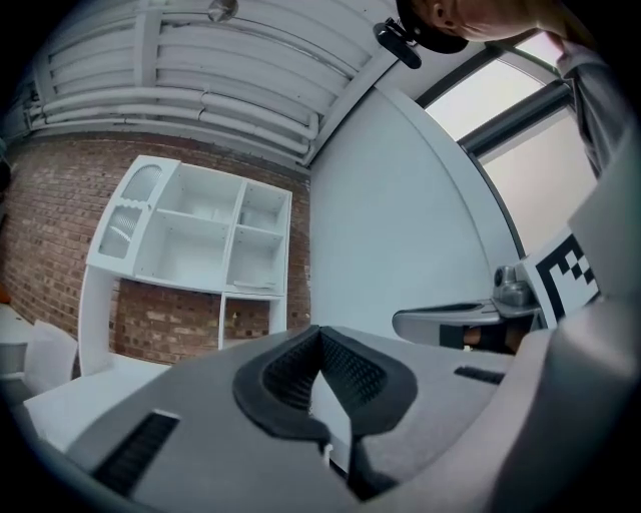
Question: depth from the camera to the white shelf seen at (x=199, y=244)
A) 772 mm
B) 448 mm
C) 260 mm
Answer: A)

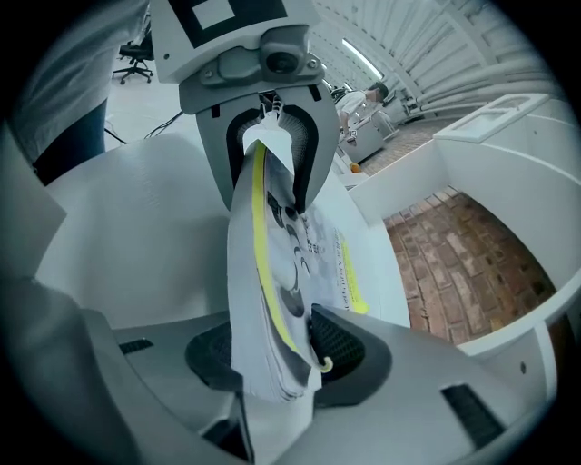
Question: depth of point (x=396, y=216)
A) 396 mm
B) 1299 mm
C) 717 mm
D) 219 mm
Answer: C)

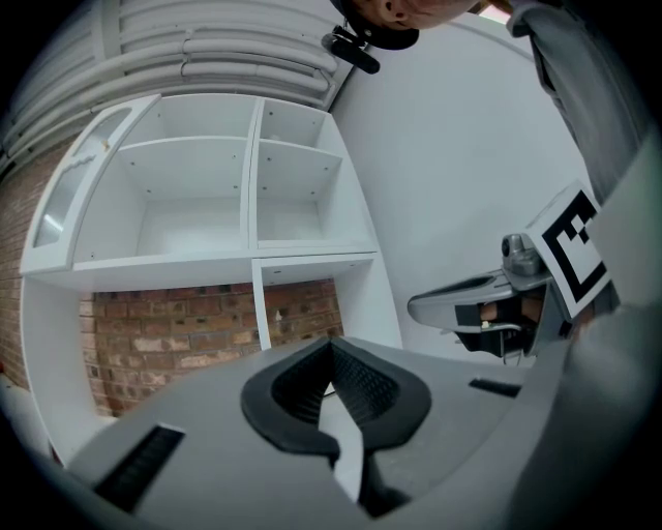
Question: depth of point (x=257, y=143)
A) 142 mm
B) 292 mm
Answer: B)

